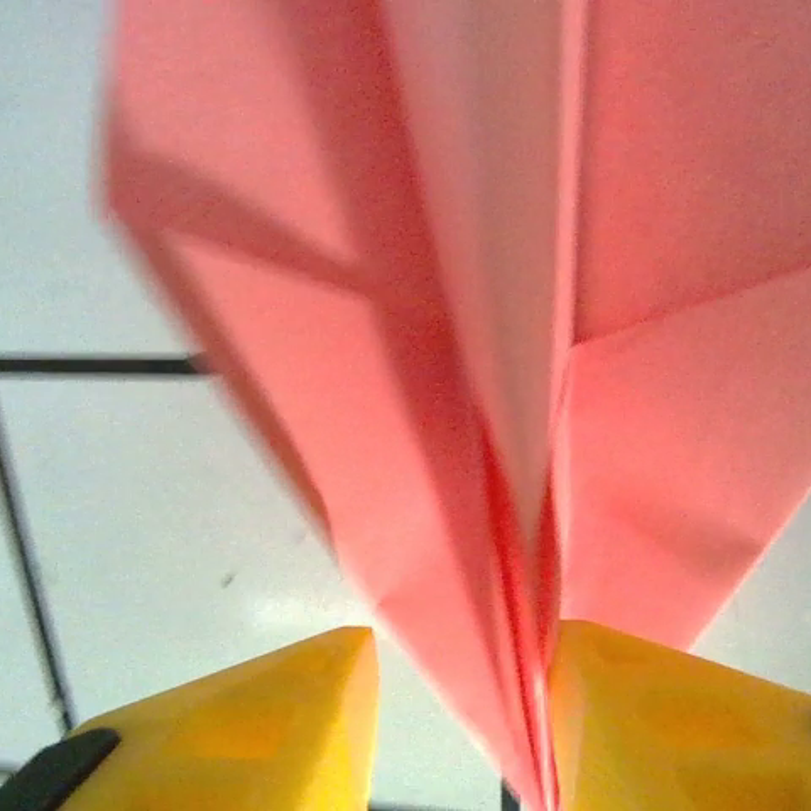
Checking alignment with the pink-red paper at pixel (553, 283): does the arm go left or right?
right
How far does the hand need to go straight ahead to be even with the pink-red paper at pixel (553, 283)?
~3.1 centimetres
